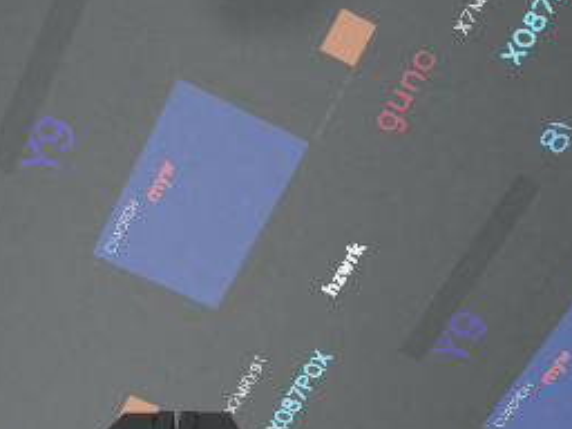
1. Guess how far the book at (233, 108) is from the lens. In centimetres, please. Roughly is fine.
Roughly 14 centimeters
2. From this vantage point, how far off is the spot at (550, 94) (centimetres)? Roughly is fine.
Roughly 14 centimeters
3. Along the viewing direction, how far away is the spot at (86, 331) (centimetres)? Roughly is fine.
Roughly 16 centimeters
